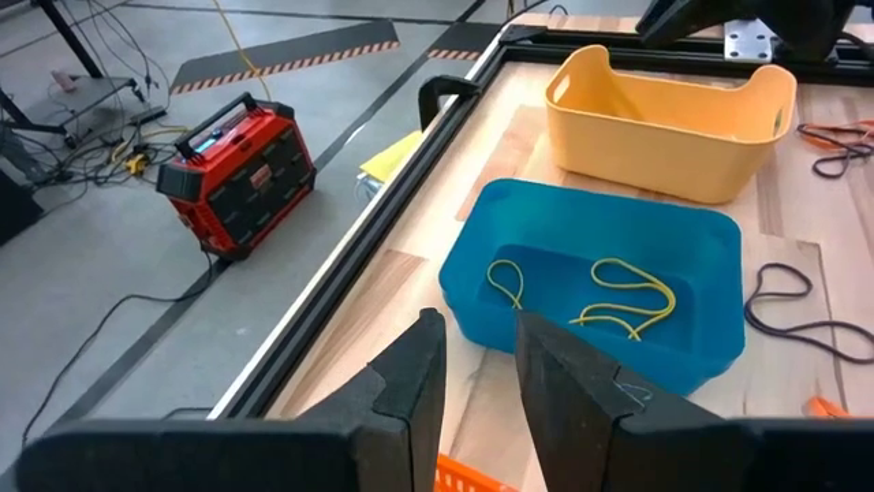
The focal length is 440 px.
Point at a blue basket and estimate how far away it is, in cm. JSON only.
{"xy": [551, 227], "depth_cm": 37.5}
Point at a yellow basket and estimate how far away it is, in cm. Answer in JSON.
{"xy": [672, 137], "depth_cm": 36.7}
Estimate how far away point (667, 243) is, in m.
0.341
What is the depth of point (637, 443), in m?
0.053
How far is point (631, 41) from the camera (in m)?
0.615
